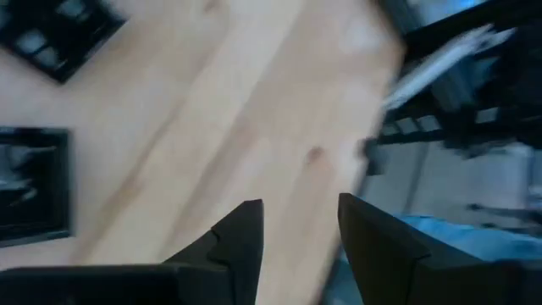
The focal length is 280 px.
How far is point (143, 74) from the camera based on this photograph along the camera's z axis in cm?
19.2

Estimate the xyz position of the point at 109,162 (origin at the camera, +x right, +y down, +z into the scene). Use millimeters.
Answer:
(-106, 4, 177)

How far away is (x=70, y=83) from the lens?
166mm

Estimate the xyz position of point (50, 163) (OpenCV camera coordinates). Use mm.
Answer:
(-128, 4, 156)

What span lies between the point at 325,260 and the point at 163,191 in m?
0.194

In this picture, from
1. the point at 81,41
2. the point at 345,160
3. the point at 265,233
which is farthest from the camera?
the point at 345,160

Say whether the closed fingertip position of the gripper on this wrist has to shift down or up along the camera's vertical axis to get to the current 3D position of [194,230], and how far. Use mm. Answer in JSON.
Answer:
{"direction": "down", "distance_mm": 39}

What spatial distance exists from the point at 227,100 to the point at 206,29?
0.195 feet

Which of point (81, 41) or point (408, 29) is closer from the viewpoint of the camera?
point (81, 41)

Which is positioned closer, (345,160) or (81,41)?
(81,41)

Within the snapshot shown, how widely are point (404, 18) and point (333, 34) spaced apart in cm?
16.5

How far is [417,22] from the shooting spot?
41.3 centimetres

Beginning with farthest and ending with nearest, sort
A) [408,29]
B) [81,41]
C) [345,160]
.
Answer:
1. [408,29]
2. [345,160]
3. [81,41]

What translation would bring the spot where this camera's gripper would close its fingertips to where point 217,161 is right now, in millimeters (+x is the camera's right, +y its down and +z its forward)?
(-56, -14, 115)

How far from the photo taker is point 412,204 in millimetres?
2127

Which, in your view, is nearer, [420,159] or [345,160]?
[345,160]

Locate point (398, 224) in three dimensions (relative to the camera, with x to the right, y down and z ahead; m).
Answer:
(0.035, 0.019, 0.077)

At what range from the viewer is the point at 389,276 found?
2.68 inches

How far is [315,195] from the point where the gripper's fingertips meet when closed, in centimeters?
18.9

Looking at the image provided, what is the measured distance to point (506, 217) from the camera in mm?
2390

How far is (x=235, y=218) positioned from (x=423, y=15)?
18.49 inches

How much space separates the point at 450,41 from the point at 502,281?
0.448 meters

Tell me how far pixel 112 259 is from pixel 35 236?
44 millimetres

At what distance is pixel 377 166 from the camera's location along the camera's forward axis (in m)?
0.370

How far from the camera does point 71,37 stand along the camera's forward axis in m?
0.165

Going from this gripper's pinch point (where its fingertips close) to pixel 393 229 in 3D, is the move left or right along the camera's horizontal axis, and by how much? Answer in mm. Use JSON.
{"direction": "right", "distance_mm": 22}

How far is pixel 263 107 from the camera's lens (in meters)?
0.256
